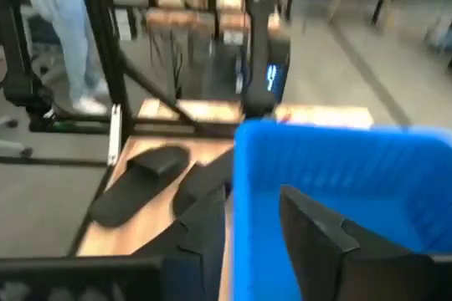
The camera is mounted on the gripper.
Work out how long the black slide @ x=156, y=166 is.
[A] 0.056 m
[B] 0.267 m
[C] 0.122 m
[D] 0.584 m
B
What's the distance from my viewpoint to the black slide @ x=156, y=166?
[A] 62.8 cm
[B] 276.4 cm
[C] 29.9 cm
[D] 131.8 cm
A
